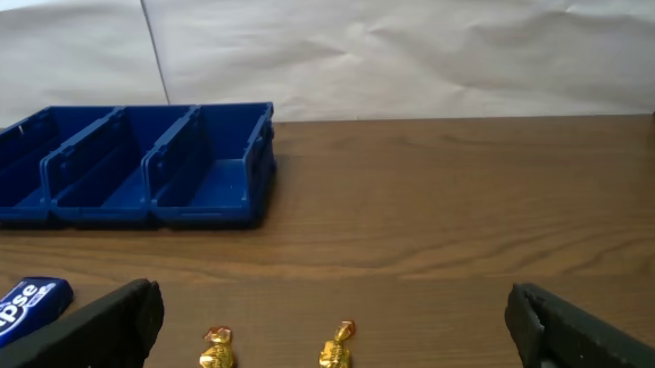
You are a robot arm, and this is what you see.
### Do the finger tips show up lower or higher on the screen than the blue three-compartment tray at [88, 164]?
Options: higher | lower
lower

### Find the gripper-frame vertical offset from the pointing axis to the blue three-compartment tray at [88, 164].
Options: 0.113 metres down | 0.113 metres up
0.113 metres down

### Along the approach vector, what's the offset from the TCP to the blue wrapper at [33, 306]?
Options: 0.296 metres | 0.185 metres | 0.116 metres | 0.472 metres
0.116 metres

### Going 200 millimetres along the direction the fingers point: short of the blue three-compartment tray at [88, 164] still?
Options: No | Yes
Yes

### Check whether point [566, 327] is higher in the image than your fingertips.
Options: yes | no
no

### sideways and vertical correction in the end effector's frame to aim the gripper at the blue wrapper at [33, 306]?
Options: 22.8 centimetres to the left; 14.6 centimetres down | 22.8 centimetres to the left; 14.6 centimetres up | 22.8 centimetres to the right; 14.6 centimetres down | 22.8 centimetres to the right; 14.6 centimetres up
22.8 centimetres to the left; 14.6 centimetres down

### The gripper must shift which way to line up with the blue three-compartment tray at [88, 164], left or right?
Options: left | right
left

